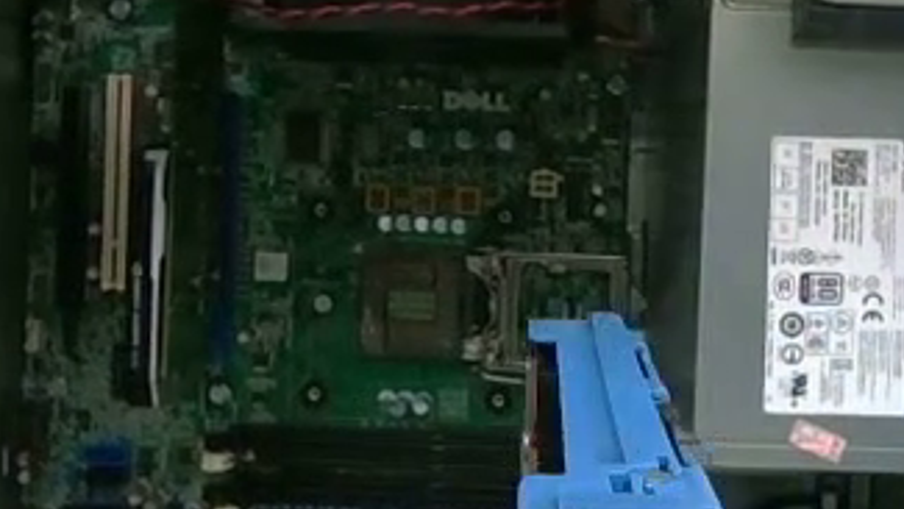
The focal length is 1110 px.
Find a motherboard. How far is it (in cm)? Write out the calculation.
Pixel: (304, 235)
Opposite edges: (29, 277), (632, 297)
Size in pixels = sqrt((632 - 29)^2 + (297 - 277)^2) = 603 px
Physical size: about 24.4 cm
Depth = focal length * physical size / size in pixels = 1110 * 24.4 / 603 = 44.9 cm
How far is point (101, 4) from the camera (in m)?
0.446
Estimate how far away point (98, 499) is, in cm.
44.3
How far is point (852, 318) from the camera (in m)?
0.308
